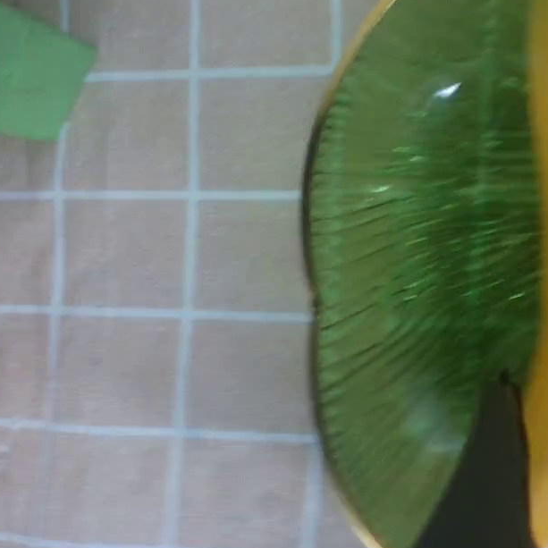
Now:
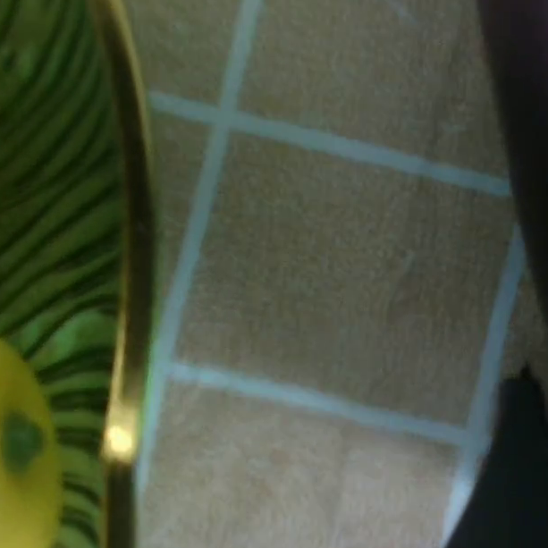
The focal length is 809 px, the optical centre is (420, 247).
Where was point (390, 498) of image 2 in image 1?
out of view
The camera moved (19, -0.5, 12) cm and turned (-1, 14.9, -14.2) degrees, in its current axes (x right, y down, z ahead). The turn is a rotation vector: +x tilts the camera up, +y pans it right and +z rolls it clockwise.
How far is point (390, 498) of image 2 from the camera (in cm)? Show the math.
In image 1: out of view, so can't triangulate
Depth by eye ≈ 13.2 cm
